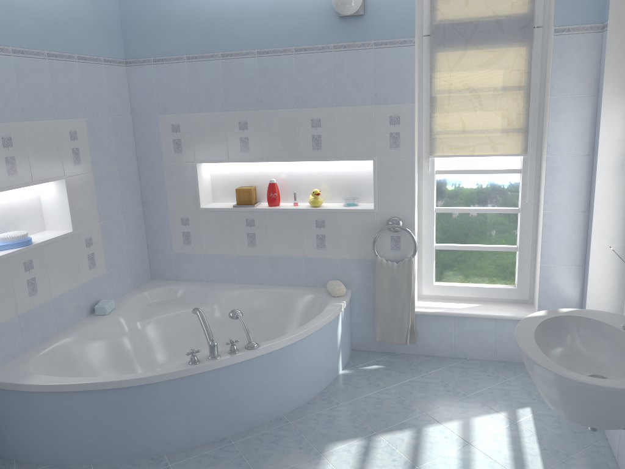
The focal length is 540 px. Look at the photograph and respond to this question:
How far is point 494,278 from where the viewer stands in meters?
3.63

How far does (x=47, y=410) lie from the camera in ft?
8.62

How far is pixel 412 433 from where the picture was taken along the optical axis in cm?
282

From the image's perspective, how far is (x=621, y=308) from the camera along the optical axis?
10.4 ft

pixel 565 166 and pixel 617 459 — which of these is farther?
pixel 565 166

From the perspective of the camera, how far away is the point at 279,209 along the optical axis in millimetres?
3700

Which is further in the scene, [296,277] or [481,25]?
[296,277]

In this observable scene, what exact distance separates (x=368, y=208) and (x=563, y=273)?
1.26m

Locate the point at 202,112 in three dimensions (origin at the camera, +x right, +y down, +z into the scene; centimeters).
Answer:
(-75, -83, 369)

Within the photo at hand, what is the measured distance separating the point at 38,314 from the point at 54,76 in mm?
1356

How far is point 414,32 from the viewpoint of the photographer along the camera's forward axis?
3213 millimetres

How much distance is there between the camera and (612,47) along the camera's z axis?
288cm

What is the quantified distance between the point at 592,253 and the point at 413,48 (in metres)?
1.60

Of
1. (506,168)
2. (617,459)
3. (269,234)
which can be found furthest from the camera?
(269,234)

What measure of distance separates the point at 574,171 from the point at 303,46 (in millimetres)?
1799

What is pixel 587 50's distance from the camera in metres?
3.00

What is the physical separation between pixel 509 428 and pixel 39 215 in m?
2.94

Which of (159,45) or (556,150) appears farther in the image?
(159,45)

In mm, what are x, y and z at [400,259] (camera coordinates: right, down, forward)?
(577, 163, 3563)

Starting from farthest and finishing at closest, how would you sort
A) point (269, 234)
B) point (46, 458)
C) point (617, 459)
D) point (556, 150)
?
1. point (269, 234)
2. point (556, 150)
3. point (46, 458)
4. point (617, 459)

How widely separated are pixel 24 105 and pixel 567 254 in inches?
127

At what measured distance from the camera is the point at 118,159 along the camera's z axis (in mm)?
3693

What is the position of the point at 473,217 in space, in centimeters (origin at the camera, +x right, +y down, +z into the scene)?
(107, -11, 357)
